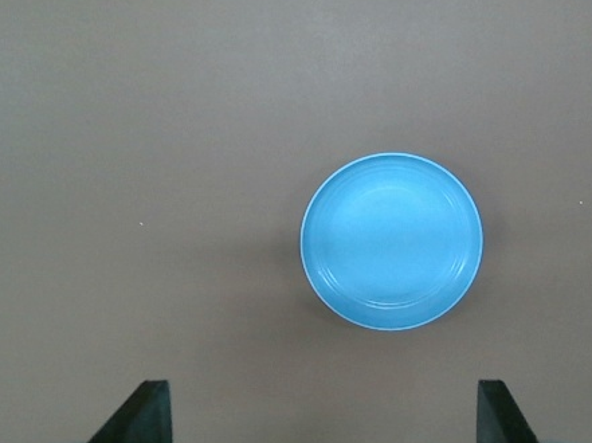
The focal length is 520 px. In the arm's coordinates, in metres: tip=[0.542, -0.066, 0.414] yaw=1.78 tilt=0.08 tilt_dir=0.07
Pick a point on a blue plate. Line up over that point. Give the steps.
Blue plate: pixel (391, 230)
Spot straight below the gripper: (353, 188)
Error right in the picture ≈ 0.041 m
Error up in the picture ≈ -0.049 m
Picture right, in the arm's axes = (cos(yaw), sin(yaw)) = (cos(1.78), sin(1.78)) = (-0.208, 0.978)
Picture up, in the arm's axes = (-sin(yaw), cos(yaw)) = (-0.978, -0.208)
Move = error right × picture right + error up × picture up = 0.041 × (-0.208, 0.978) + (-0.049) × (-0.978, -0.208) = (0.039, 0.050) m
Goal = tip + move = (0.542, -0.066) + (0.039, 0.050) = (0.581, -0.016) m
Length of the move = √(0.039² + 0.050²) = 0.063 m
Lined up before the move (within 0.02 m)? 0.063 ≥ 0.02, so no
